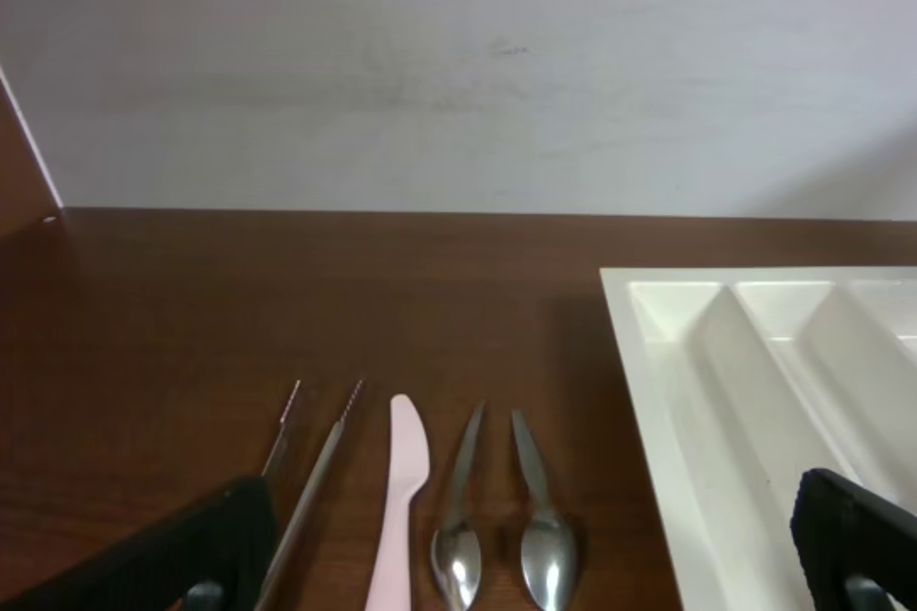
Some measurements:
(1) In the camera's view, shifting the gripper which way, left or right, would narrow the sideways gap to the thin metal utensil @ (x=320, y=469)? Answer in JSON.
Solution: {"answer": "left"}
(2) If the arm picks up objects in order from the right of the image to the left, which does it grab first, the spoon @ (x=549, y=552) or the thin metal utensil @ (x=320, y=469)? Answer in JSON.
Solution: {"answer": "the spoon"}
